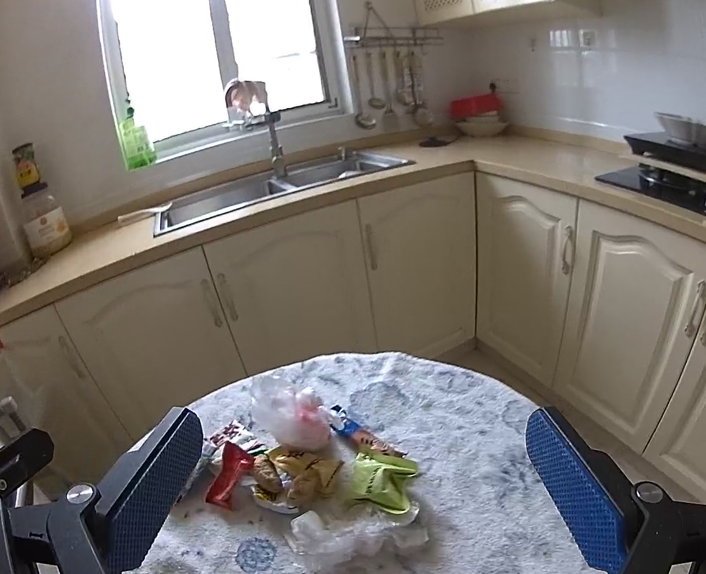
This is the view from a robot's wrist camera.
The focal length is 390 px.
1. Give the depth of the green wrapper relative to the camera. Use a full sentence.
The green wrapper is at a depth of 11.9 inches.
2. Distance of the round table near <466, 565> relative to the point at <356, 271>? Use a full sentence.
The Euclidean distance from the point at <356, 271> to the round table near <466, 565> measures 35.3 inches.
